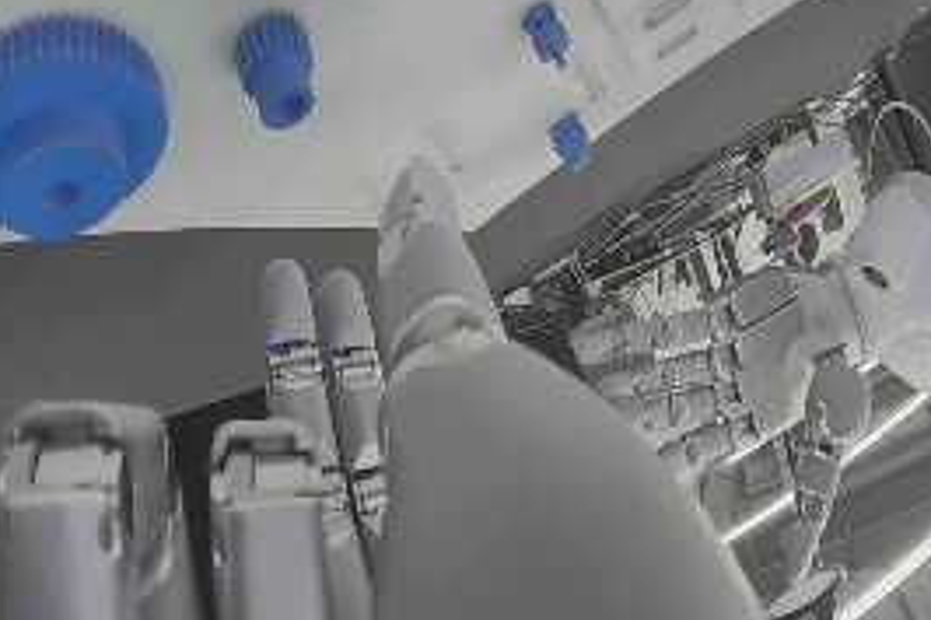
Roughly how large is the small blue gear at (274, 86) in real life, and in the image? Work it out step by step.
Real size ≈ 2.7 cm
Opposite edges: (274, 12), (274, 127)
Size in the image = 127 − 12 = 115 px
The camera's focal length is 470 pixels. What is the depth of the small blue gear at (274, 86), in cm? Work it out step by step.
Distance from the camera = focal length × real size / size in the image = 470 × 2.7 / 115 = 11.0 cm
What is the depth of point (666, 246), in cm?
72.7
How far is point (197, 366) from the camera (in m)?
0.33
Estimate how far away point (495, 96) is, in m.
0.21
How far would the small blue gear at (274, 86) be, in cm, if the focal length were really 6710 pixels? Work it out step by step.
Distance from the camera = focal length × real size / size in the image = 6710 × 2.7 / 115 = 157.5 cm
